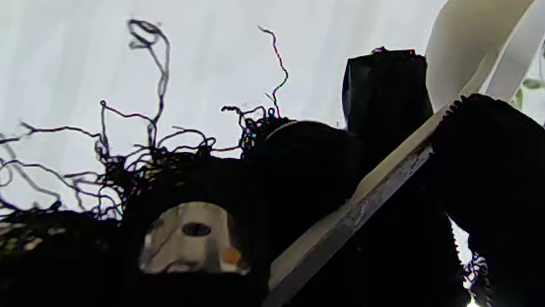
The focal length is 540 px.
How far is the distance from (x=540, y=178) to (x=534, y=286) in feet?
0.056

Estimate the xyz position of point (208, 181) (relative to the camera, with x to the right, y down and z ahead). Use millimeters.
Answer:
(-9, 4, 74)

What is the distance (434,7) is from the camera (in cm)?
81.1

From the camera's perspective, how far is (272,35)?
0.605 meters

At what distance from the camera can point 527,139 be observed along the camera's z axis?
0.285 ft

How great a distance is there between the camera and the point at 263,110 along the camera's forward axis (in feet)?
2.073

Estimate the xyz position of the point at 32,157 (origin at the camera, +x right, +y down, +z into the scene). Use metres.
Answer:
(-0.206, 0.002, 0.475)

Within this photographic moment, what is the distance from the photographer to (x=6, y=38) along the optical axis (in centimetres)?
42.8

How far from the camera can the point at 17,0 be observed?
0.424 metres

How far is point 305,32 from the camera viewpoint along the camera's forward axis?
2.089 ft

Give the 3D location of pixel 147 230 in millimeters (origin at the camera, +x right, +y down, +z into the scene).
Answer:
(-15, 9, 68)

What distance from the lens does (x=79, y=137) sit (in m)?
0.496

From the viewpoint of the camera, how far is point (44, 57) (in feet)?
1.484

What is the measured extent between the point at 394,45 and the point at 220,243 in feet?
2.429

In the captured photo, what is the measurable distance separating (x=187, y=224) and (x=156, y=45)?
47.1 centimetres

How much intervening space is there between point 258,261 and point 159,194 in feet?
0.053

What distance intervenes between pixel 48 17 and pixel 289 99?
0.300 meters
